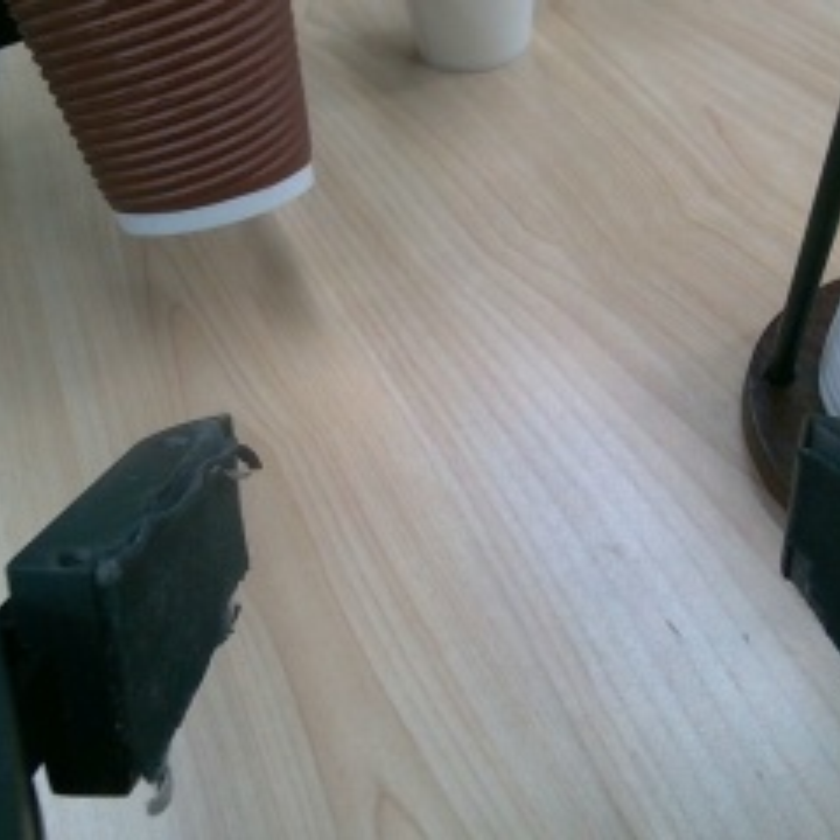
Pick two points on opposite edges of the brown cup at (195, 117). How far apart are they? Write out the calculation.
Physical span ≈ 6.3 cm
Opposite edges: (64, 117), (306, 117)
Apparent span = 306 - 64 = 242 px
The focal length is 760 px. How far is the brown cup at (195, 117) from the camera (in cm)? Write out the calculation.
Distance from the camera = focal length * physical span / apparent span = 760 * 6.3 / 242 = 19.8 cm
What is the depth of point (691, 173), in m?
0.286
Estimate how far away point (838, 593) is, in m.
0.089
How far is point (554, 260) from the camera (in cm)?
26.8
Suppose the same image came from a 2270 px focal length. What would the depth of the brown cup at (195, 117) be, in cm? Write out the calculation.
Distance from the camera = focal length * physical span / apparent span = 2270 * 6.3 / 242 = 59.1 cm
